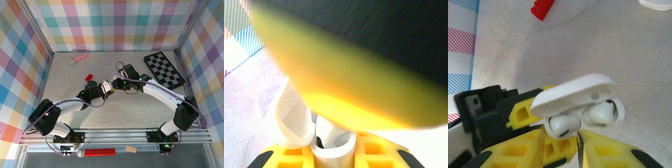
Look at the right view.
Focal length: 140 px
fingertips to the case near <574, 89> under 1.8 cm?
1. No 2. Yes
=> 1. No
